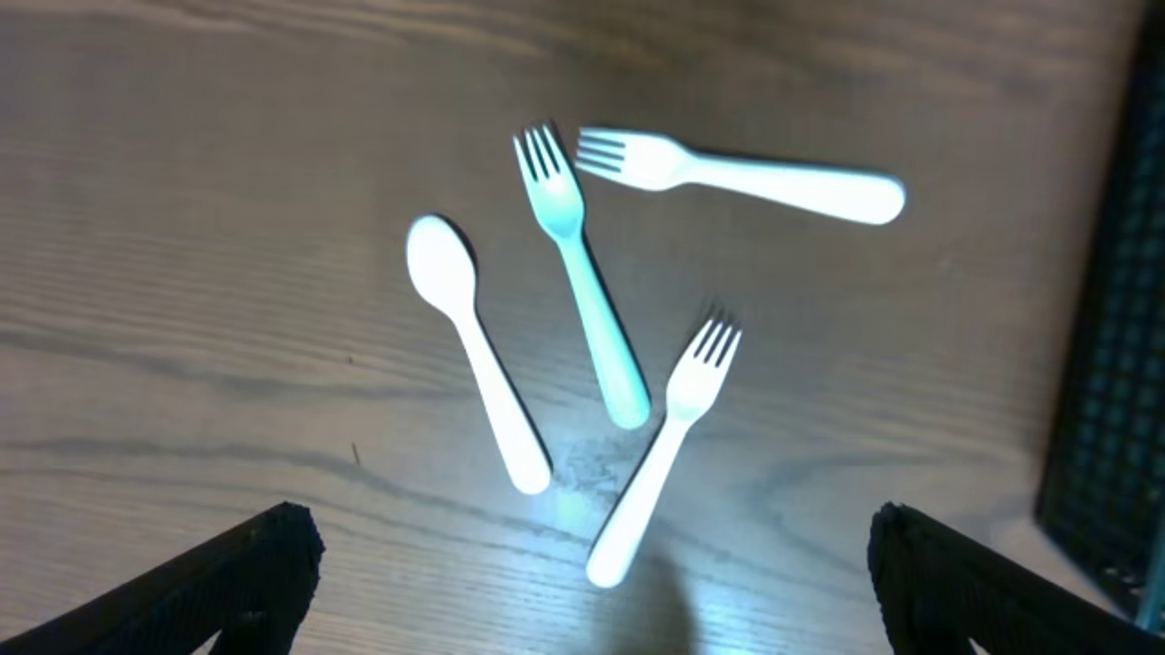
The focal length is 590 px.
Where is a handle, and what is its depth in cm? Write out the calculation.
Location: (621, 381)
Edge pixels: (573, 239), (635, 426)
Apparent span = √((635 − 573)² + (426 − 239)²) = 197 px
True span ≈ 10.3 cm
Depth = focal length × true span ÷ apparent span = 590 × 10.3 ÷ 197 = 30.8 cm
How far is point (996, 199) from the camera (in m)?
0.287
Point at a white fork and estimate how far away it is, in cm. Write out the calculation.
Location: (641, 161)
Edge pixels: (577, 151), (903, 200)
Apparent span = √((903 − 577)² + (200 − 151)²) = 330 px
True span ≈ 16.3 cm
Depth = focal length × true span ÷ apparent span = 590 × 16.3 ÷ 330 = 29.1 cm
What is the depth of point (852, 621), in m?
0.319
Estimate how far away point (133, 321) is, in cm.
34.0
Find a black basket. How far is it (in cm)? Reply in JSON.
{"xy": [1102, 506], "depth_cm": 26.0}
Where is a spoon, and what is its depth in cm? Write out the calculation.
Location: (443, 272)
Edge pixels: (417, 219), (548, 483)
Apparent span = √((548 − 417)² + (483 − 219)²) = 295 px
True span ≈ 15.9 cm
Depth = focal length × true span ÷ apparent span = 590 × 15.9 ÷ 295 = 31.8 cm
